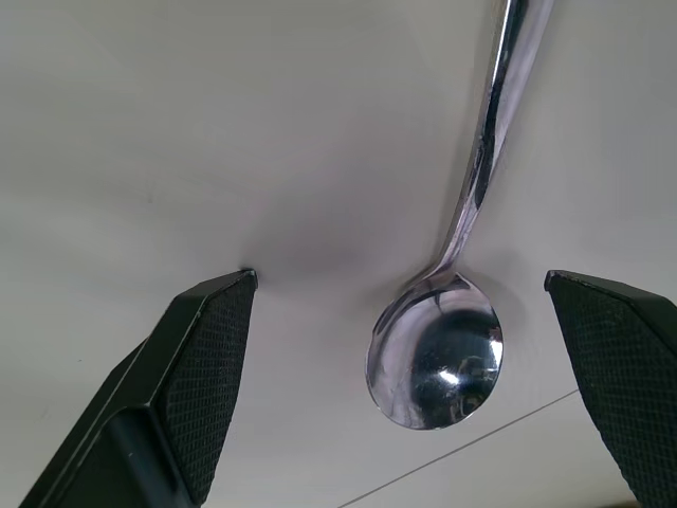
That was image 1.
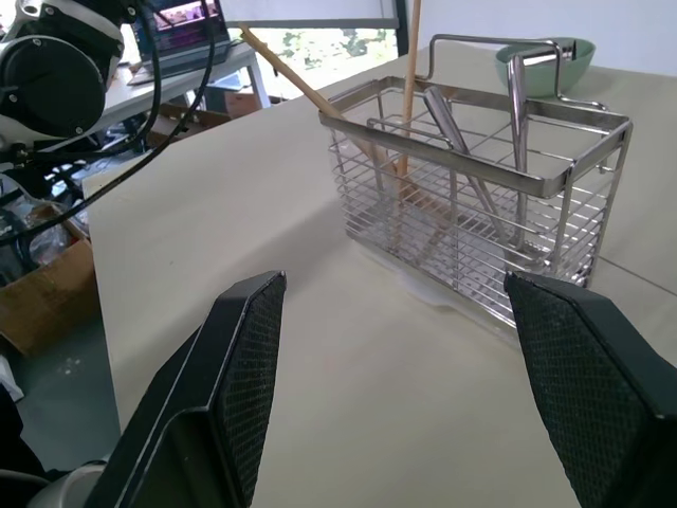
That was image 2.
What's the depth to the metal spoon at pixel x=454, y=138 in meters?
Somewhere near 0.242 meters.
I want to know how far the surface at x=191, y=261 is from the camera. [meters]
It's 0.447 meters away.
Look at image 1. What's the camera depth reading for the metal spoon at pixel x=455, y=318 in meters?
I'd estimate 0.103 meters.
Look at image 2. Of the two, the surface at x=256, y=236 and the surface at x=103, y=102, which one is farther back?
The more distant is the surface at x=256, y=236.
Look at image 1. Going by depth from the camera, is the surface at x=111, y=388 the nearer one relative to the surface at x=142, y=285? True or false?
True.
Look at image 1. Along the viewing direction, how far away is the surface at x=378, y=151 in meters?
It's about 0.088 meters away.
